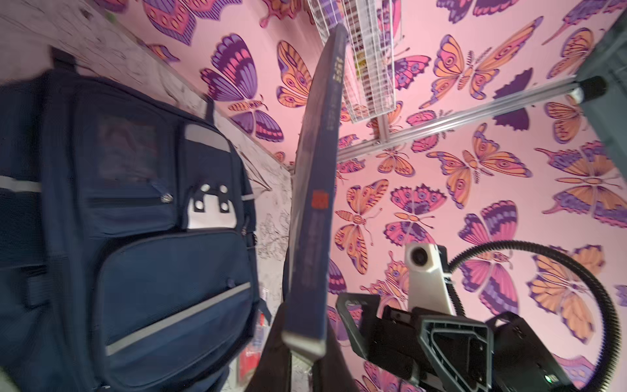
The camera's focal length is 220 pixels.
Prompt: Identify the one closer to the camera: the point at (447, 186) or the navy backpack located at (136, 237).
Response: navy backpack located at (136, 237)

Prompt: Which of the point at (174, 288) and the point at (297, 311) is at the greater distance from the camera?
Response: point at (174, 288)

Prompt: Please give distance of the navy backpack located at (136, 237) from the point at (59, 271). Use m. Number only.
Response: 0.074

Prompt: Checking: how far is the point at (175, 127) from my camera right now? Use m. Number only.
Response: 0.367

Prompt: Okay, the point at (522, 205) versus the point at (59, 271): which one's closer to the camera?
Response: point at (59, 271)

